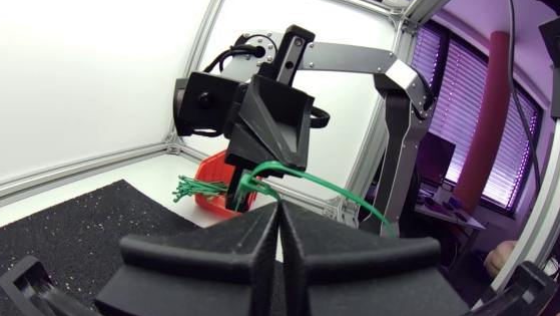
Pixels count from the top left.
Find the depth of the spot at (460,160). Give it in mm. 2174 mm
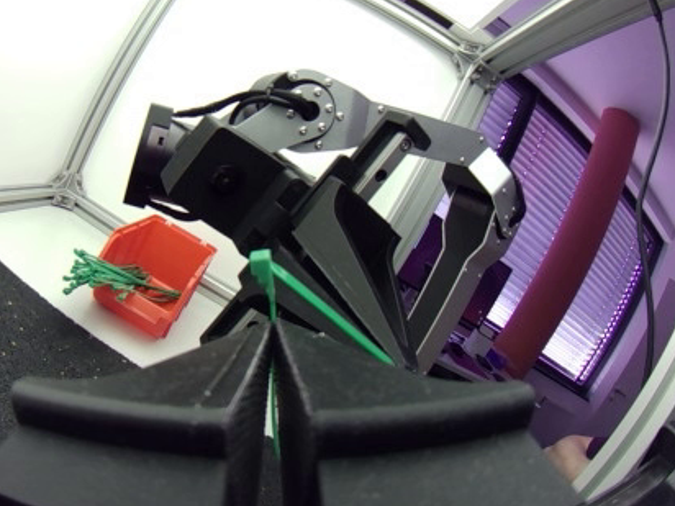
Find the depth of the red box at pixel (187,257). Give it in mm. 657 mm
